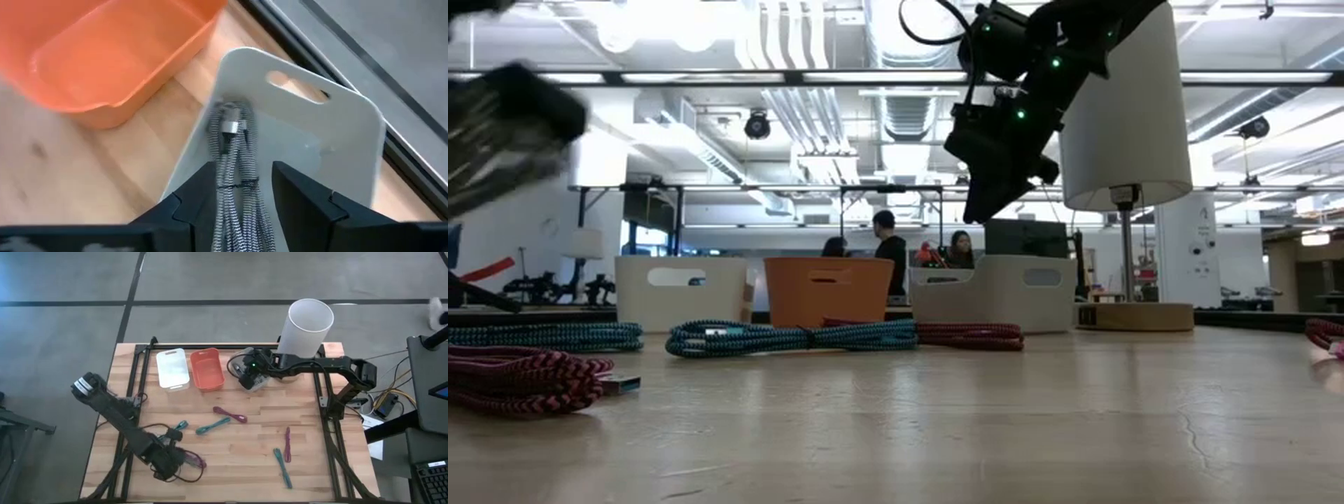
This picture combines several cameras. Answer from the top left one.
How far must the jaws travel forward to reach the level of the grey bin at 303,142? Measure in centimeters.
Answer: 14.1
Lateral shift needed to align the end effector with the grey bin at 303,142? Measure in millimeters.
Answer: right 69
